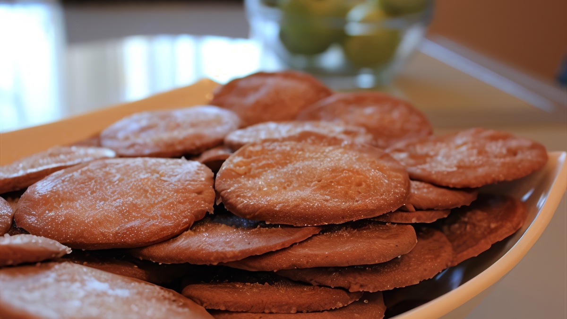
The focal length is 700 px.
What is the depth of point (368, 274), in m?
0.243
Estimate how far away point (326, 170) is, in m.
0.263
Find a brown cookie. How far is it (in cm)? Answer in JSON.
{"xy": [117, 201], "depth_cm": 25.5}
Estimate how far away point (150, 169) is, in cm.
27.3
